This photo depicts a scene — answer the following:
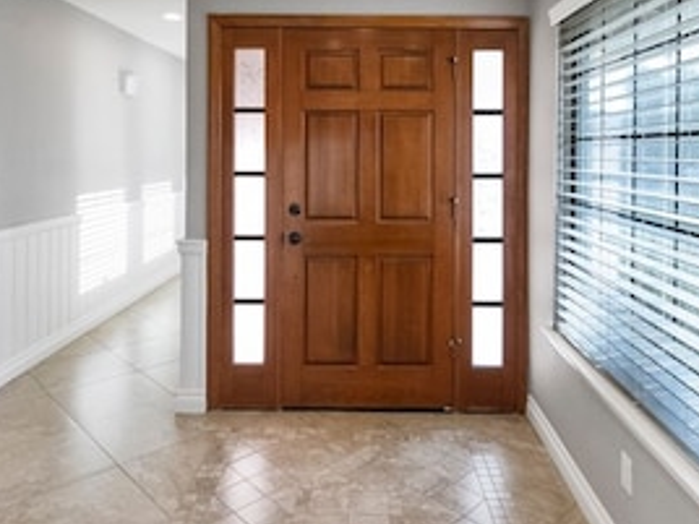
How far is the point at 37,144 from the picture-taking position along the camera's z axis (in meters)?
4.22

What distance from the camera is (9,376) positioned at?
4065mm

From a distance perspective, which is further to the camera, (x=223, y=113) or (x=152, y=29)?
(x=152, y=29)

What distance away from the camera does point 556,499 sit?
2752 mm

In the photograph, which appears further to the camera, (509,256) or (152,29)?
(152,29)

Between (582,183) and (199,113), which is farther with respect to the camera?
(199,113)

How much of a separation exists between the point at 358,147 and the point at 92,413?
6.51 ft

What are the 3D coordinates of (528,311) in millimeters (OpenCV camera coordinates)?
(937, 230, 3481)

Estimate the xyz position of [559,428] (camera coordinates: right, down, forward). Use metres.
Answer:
(0.92, 0.70, 3.00)

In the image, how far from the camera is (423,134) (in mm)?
3384

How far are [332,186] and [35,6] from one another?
7.68 feet

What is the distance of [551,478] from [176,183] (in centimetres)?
548

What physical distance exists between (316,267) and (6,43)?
2.28 m

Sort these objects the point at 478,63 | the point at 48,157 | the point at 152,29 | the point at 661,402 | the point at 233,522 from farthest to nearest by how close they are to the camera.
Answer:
the point at 152,29
the point at 48,157
the point at 478,63
the point at 233,522
the point at 661,402

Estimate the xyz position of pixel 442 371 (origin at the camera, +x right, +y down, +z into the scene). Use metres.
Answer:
(0.49, 0.55, 3.59)

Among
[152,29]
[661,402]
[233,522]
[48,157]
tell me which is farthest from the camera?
[152,29]

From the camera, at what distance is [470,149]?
134 inches

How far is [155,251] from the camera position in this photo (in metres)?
6.47

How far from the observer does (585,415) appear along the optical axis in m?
2.63

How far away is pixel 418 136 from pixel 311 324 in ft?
3.77

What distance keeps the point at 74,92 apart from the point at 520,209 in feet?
10.8

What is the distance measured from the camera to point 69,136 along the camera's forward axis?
4638 mm

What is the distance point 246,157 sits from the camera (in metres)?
3.47
